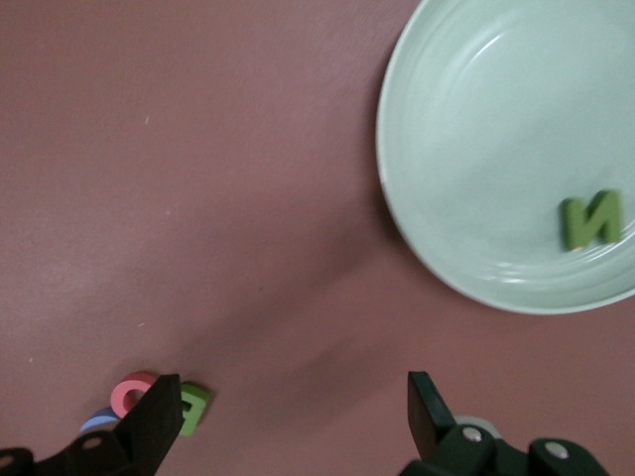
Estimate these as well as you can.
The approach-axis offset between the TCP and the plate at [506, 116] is 6 cm.
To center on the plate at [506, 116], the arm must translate right.
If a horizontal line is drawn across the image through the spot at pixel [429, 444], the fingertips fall above it.
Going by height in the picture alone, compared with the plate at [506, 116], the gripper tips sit lower.
